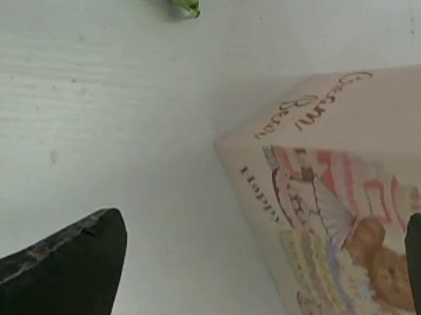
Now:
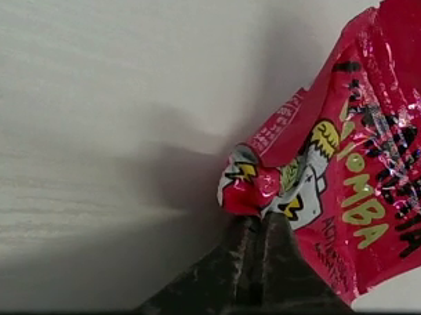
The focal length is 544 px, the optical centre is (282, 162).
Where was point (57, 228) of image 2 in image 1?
out of view
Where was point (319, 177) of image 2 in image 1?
out of view
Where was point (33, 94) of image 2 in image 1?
out of view
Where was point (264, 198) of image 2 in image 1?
out of view
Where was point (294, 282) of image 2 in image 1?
on the gripper
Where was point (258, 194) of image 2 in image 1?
out of view
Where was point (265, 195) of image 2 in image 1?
out of view
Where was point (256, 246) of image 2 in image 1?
on the gripper
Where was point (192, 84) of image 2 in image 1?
out of view
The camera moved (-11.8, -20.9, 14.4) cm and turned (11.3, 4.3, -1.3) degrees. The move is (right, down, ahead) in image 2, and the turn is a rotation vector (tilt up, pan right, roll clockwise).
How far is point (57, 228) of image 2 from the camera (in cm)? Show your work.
Match in image 1: out of view, so can't triangulate
Depth by eye ≈ 11.5 cm
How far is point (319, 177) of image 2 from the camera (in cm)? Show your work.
Match in image 1: out of view, so can't triangulate
Depth by eye ≈ 14.8 cm
